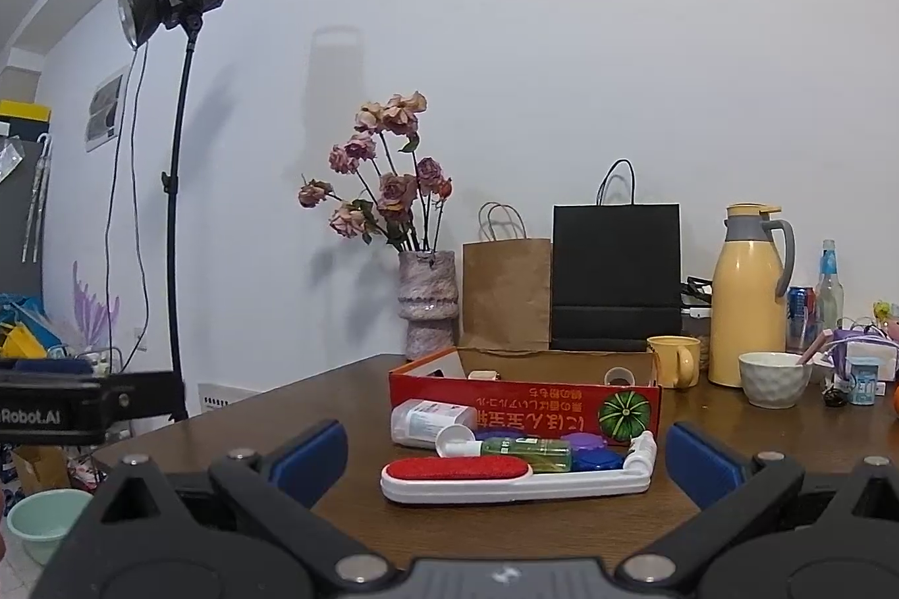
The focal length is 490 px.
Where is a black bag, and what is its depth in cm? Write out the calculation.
Position in the image: (616, 276)
Edges: (550, 263), (680, 265)
Apparent size = sqrt((680 - 550)^2 + (265 - 263)^2) = 130 px
Physical size ≈ 25.3 cm
Depth = focal length * physical size / apparent size = 490 * 25.3 / 130 = 95.4 cm
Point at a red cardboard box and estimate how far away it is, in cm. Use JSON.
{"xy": [527, 404], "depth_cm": 55.3}
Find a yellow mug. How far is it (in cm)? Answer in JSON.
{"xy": [675, 361], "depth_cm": 76.9}
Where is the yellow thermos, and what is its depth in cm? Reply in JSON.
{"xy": [751, 295], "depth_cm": 73.2}
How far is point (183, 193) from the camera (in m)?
1.37
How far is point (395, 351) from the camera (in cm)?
118.8
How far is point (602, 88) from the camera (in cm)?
100.3
